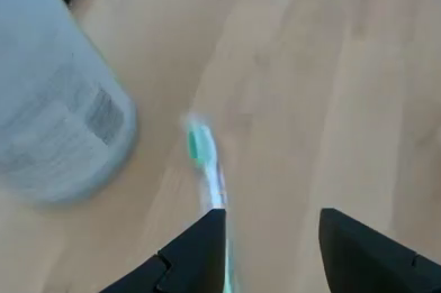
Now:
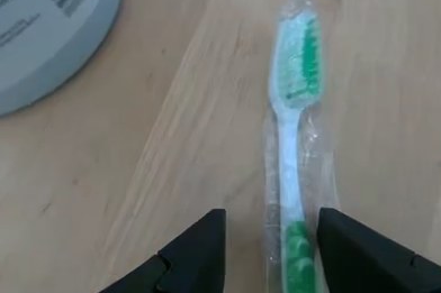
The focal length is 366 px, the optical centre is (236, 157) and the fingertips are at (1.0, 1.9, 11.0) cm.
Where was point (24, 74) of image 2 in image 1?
[84, 180]
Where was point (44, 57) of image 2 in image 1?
[94, 171]
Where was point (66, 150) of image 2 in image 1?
[104, 222]
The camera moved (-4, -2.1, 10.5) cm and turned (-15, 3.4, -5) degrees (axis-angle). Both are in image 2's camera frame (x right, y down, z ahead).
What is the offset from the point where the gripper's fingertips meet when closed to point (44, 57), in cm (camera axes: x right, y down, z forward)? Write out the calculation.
In image 1: (94, 171)
Lens distortion: too large to triangulate
Estimated depth ≈ 10.9 cm
Right of the camera = (x − centre x) × depth ÷ focal length = (44 − 236) × 10.9 ÷ 366 = -5.7 cm
Down from the camera = (y − centre y) × depth ÷ focal length = (57 − 157) × 10.9 ÷ 366 = -3.0 cm
From the fingertips = (right, down, depth) − fingertips = (-5.7, -3.0, 10.9) − (1.0, 1.9, 11.0) = (-6.7, -4.9, -0.1) cm
Would closing now pinch that exact spot? no
